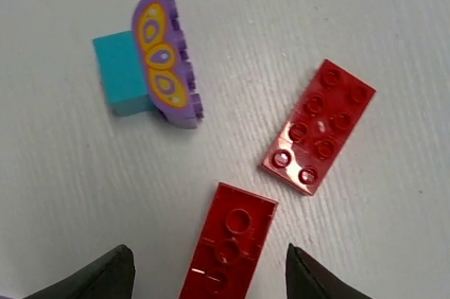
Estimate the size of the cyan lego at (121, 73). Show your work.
True size ≈ 4.0 cm
Edges: (109, 35), (134, 114)
Size in the image = √((134 − 109)² + (114 − 35)²) = 83 px
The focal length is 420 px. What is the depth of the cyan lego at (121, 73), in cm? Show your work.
Distance from the camera = focal length × true size ÷ size in the image = 420 × 4.0 ÷ 83 = 20.2 cm
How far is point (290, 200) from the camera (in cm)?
23.1
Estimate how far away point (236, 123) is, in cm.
22.8
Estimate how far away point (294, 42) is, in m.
0.228
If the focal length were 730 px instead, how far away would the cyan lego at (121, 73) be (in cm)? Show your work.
Distance from the camera = focal length × true size ÷ size in the image = 730 × 4.0 ÷ 83 = 35.2 cm
